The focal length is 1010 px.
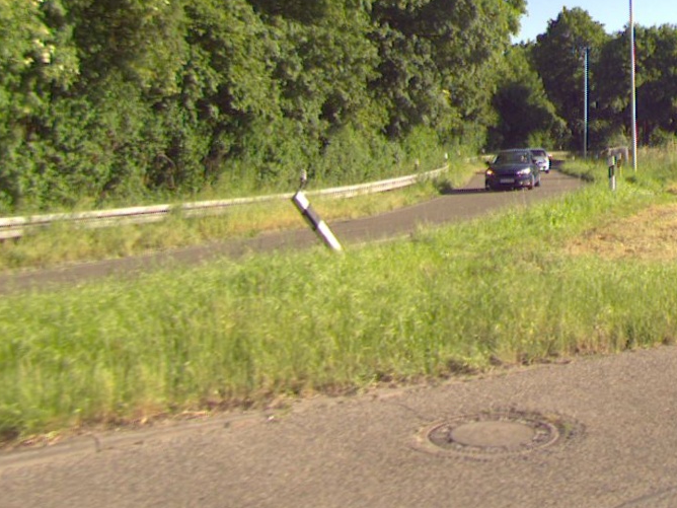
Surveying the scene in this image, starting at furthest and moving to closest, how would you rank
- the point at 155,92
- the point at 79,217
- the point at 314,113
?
the point at 314,113 > the point at 155,92 > the point at 79,217

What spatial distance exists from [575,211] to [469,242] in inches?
188

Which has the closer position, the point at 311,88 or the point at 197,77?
the point at 197,77

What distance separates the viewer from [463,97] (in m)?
62.2

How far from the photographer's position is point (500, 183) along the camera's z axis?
36.1 metres

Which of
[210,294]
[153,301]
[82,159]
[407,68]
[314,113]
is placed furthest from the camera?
[407,68]

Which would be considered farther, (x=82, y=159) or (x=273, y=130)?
(x=273, y=130)

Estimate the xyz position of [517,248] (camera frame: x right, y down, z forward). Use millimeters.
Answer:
(2181, -42, 12241)

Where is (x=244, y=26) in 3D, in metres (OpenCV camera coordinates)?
(-2.31, -5.54, 26.21)

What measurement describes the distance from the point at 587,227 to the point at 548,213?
3.43 ft

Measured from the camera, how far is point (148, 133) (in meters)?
23.0

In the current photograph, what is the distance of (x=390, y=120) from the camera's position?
44.1 meters

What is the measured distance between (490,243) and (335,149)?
2155 centimetres

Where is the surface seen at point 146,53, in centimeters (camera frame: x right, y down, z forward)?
(-377, -392, 2135)

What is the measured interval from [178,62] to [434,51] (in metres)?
25.7

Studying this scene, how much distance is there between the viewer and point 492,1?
137 ft

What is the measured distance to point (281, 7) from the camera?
32634mm

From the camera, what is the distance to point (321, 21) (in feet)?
101

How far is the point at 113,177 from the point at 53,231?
5.54 m

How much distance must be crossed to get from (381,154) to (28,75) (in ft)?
73.0

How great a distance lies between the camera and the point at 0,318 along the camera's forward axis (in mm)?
6773

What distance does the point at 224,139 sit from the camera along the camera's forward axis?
25771mm

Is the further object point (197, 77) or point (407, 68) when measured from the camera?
point (407, 68)
